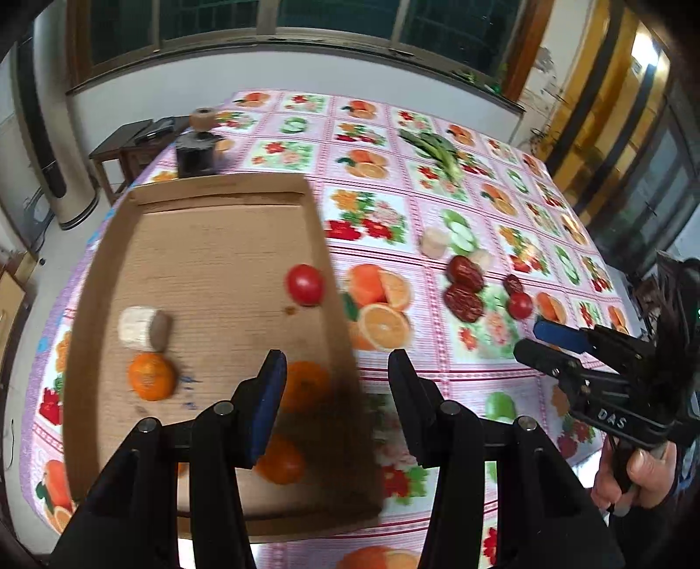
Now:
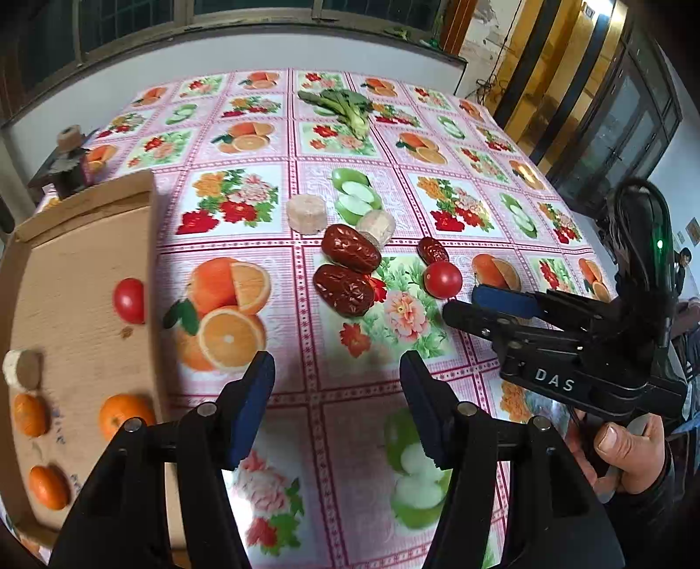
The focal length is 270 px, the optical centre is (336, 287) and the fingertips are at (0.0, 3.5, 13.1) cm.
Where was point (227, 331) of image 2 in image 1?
[383, 321]
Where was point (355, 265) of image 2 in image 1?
[470, 287]
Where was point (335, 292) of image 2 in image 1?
[460, 305]
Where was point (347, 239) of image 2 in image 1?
[468, 268]
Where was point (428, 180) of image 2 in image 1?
[506, 229]
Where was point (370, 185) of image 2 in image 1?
[468, 227]
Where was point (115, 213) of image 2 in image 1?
[256, 204]
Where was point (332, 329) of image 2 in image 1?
[454, 330]
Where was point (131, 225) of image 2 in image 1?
[281, 218]
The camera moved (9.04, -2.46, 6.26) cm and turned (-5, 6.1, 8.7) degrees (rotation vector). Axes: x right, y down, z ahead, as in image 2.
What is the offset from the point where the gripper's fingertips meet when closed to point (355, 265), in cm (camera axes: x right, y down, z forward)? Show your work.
Same point in image 1: (470, 287)
Lens distortion: too large to triangulate
Depth: about 19.7 cm
Right of the camera = (x - centre x) * depth / focal length = (355 - 336) * 19.7 / 270 = 1.4 cm
Down from the camera = (y - centre y) * depth / focal length = (265 - 287) * 19.7 / 270 = -1.6 cm
From the fingertips = (right, down, depth) - fingertips = (1.4, -1.6, 19.7) - (0.0, 3.5, 13.1) = (1.4, -5.1, 6.6) cm
If I closed now, would that point be between the fingertips? no
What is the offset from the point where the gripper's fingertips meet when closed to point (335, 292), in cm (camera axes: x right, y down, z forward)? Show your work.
Same point in image 1: (460, 305)
Lens distortion: too large to triangulate
Depth: about 17.7 cm
Right of the camera = (x - centre x) * depth / focal length = (335 - 336) * 17.7 / 270 = -0.1 cm
Down from the camera = (y - centre y) * depth / focal length = (292 - 287) * 17.7 / 270 = 0.3 cm
From the fingertips = (right, down, depth) - fingertips = (-0.1, 0.3, 17.7) - (0.0, 3.5, 13.1) = (-0.1, -3.2, 4.6) cm
If I closed now, would that point be between the fingertips? no
